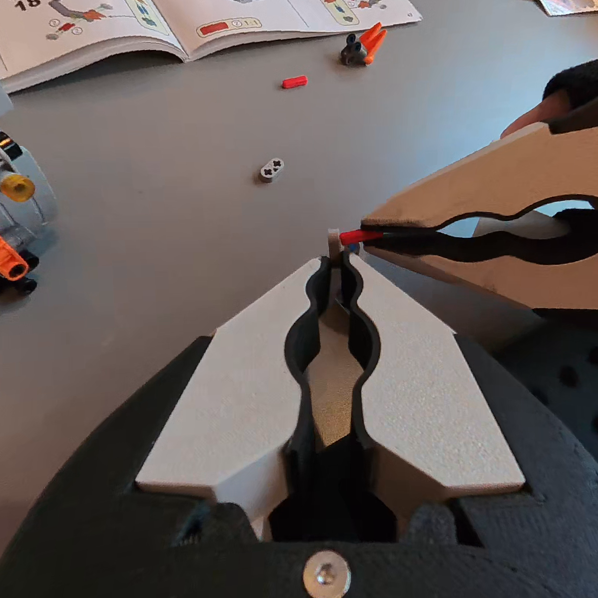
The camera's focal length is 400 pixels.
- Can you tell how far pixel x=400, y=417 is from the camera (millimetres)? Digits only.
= 74
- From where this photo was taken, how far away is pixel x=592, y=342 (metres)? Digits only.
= 0.179
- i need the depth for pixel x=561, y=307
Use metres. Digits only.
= 0.131
